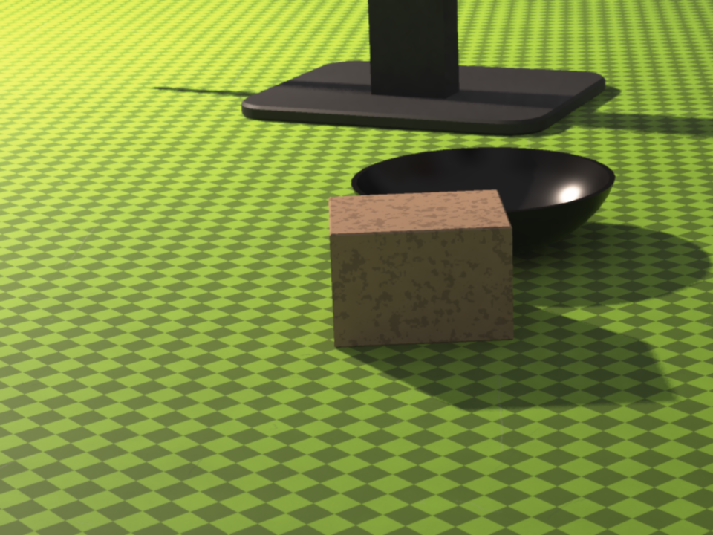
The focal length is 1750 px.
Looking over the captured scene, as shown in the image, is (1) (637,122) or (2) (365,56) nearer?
(1) (637,122)

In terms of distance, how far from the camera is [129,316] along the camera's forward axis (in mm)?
798

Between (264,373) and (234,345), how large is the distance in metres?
0.038

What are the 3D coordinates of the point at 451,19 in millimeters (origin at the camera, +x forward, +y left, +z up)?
(1175, -63, 166)

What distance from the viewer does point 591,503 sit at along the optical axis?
1.936ft

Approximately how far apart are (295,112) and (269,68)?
7.91 inches

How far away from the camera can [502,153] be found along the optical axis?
36.96 inches

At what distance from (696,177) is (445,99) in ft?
0.765

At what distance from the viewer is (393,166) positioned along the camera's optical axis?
0.924 m

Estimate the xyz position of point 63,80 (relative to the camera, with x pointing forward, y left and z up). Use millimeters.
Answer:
(1347, 225, 144)

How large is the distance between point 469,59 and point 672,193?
0.427m

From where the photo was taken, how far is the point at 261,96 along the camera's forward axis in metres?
1.211

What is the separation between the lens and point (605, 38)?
1.431m

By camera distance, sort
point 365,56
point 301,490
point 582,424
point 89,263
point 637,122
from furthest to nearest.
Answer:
point 365,56, point 637,122, point 89,263, point 582,424, point 301,490

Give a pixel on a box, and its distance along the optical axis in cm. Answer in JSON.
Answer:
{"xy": [420, 268], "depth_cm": 73.6}

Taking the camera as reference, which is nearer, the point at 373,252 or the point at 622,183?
the point at 373,252

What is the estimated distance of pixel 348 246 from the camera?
2.405 ft

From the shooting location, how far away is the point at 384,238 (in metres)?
0.732
